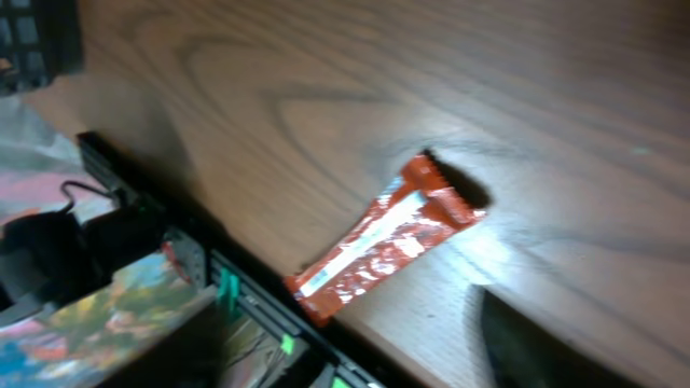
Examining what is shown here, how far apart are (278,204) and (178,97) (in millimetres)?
148

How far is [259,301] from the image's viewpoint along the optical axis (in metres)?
0.340

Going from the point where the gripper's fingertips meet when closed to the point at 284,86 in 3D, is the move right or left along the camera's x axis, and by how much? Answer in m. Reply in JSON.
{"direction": "left", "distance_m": 0.041}

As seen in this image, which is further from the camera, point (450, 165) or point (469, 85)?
point (450, 165)

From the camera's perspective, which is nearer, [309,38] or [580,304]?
[580,304]

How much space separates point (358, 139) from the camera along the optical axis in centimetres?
22.7

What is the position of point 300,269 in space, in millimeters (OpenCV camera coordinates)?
(-37, 70, 315)

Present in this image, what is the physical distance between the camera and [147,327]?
128.0 cm

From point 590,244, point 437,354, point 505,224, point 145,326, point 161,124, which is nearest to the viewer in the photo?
point 590,244

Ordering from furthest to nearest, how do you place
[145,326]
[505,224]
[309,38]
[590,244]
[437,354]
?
[145,326] → [437,354] → [309,38] → [505,224] → [590,244]

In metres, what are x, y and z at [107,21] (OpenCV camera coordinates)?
(-0.246, -0.180, 0.362)

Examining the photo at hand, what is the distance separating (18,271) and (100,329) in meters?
1.059

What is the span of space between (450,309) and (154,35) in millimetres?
343

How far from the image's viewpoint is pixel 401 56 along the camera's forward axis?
0.191 metres

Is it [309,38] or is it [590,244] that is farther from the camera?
[309,38]

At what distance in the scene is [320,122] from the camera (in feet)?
0.789

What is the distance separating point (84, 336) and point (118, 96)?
106.5 centimetres

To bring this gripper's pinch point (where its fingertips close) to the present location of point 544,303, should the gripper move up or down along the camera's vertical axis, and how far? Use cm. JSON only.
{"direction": "down", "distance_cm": 2.6}

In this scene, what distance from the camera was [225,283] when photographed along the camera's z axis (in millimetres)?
357

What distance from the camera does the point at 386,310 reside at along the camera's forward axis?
0.267 metres

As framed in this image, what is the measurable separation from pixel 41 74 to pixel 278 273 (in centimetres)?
35.9

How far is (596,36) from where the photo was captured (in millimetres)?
140

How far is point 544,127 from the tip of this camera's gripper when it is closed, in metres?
0.133

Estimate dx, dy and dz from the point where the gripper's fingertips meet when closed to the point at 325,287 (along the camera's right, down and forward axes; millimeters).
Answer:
(-13, 40, 181)

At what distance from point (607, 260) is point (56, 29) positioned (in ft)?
1.760

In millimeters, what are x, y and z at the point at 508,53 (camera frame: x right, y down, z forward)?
(77, -64, 160)

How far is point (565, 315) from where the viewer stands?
0.613 ft
